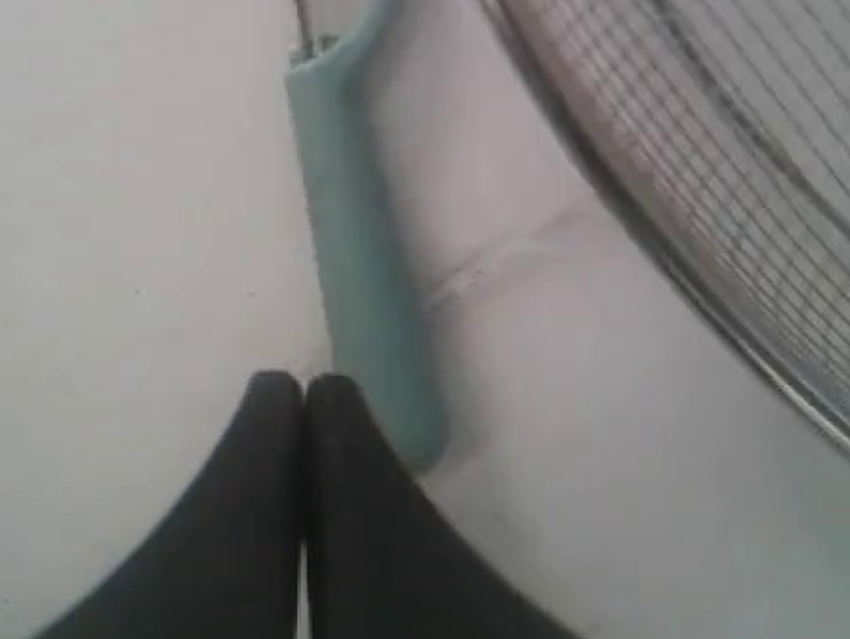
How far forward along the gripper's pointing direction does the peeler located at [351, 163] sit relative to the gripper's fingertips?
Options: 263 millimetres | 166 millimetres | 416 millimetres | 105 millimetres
105 millimetres
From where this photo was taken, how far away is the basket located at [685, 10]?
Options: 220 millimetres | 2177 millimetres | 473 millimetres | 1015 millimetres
220 millimetres
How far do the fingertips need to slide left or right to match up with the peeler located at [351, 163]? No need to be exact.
14 millimetres right
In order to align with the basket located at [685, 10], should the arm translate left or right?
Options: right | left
right
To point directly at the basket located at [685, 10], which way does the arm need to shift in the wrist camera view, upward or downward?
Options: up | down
up
